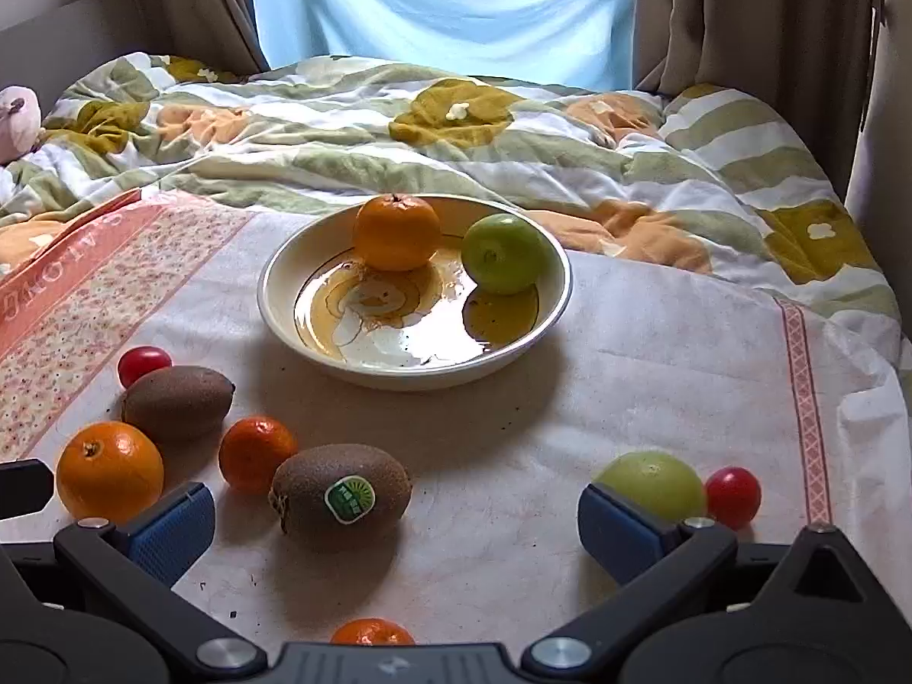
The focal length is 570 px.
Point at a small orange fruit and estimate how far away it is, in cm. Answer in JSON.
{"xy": [398, 233], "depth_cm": 37.6}
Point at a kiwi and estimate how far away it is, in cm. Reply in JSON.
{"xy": [334, 495], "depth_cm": 23.3}
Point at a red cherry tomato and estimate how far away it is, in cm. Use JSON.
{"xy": [733, 492], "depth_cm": 22.7}
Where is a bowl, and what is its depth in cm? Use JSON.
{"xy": [288, 278], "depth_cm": 38.8}
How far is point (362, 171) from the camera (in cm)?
93.0
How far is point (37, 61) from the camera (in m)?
1.19
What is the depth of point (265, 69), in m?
1.60
